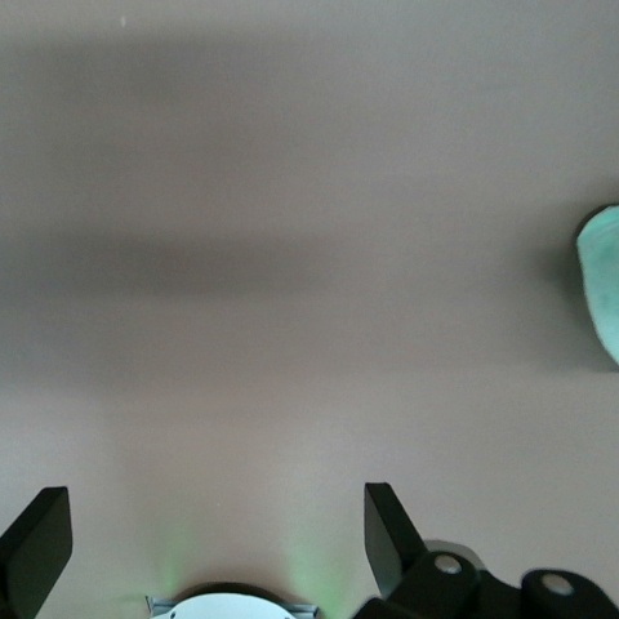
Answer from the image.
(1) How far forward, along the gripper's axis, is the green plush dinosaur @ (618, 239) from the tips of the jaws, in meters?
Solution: approximately 0.104 meters
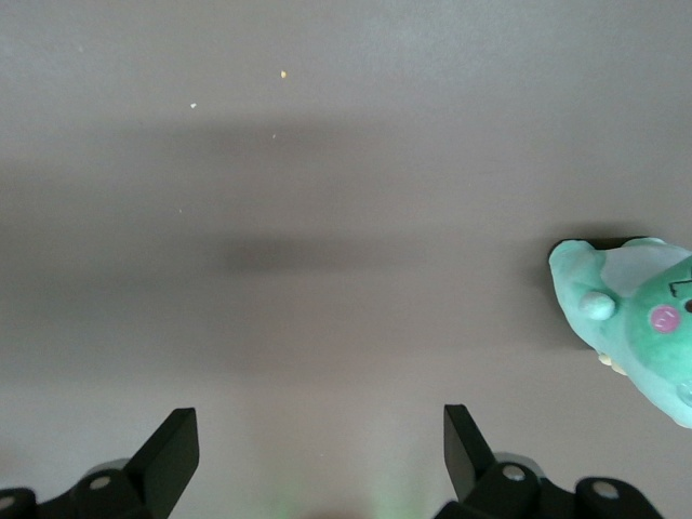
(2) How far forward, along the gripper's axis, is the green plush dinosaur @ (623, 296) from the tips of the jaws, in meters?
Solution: approximately 0.133 meters
